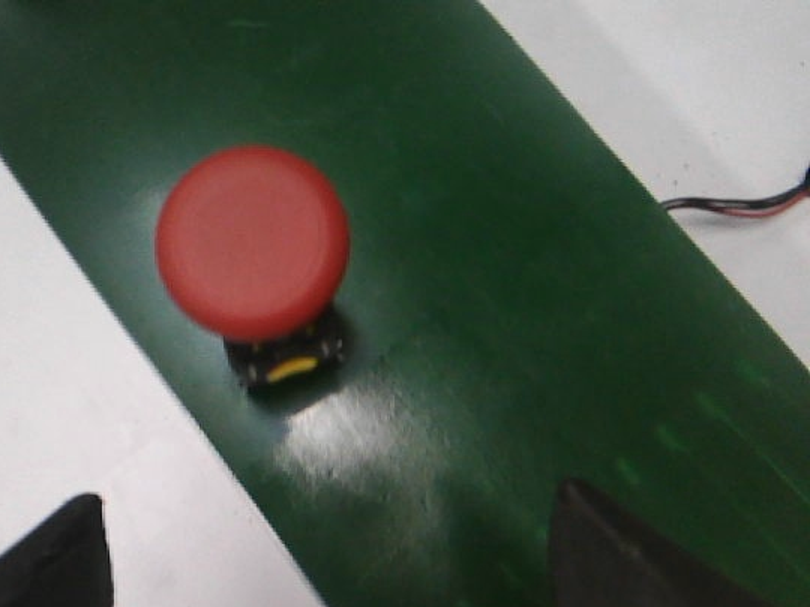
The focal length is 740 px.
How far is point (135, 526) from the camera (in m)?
0.272
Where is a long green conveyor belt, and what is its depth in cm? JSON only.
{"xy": [548, 336], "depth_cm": 21.3}
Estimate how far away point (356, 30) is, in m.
0.232
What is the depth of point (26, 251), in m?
0.292
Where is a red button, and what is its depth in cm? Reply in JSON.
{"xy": [251, 228], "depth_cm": 14.6}
